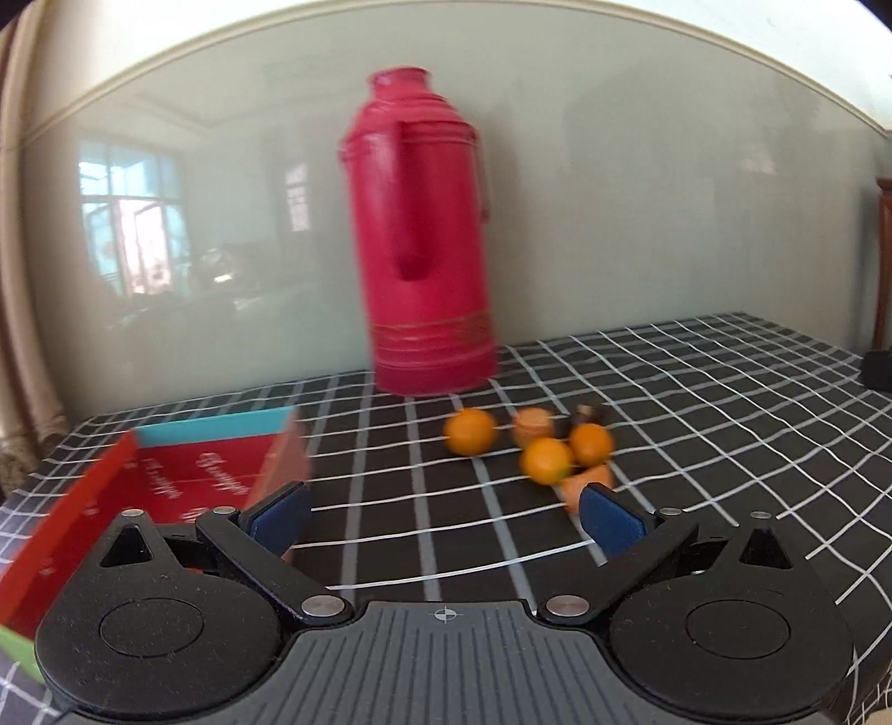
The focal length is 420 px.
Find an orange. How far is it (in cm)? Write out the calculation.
Location: (472, 431)
Edges: (444, 432), (497, 432)
Size in pixels = 497 − 444 = 53 px
True size ≈ 4.0 cm
Depth = focal length × true size / size in pixels = 420 × 4.0 / 53 = 31.7 cm
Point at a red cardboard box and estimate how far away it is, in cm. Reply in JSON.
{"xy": [178, 469], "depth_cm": 29.9}
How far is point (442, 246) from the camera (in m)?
0.380
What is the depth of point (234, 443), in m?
0.298
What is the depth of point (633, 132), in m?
0.488
